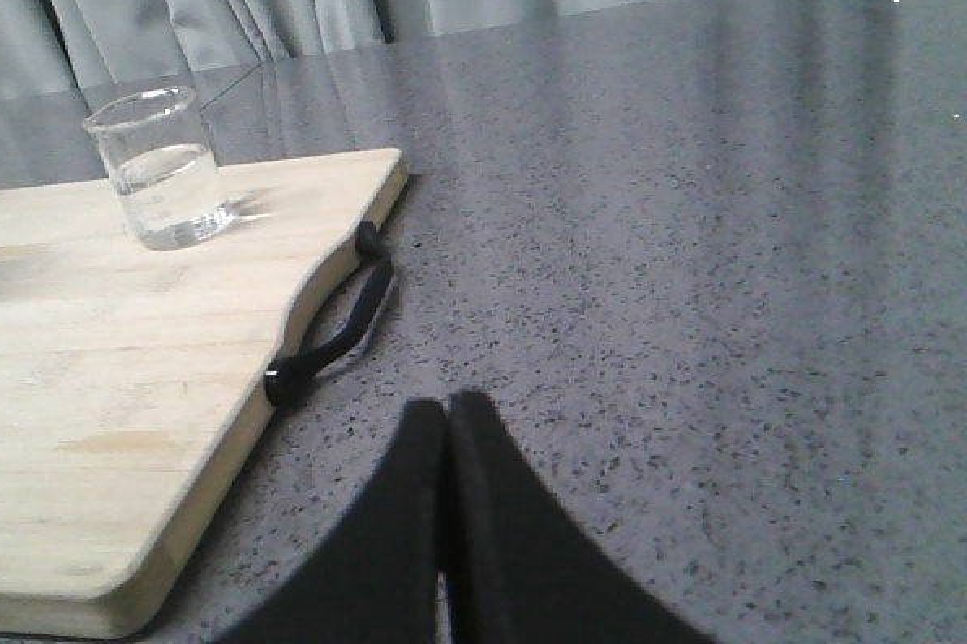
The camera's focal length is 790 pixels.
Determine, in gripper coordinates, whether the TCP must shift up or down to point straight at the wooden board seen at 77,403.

down

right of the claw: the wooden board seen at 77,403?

No.

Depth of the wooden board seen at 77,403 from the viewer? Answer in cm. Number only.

25.6

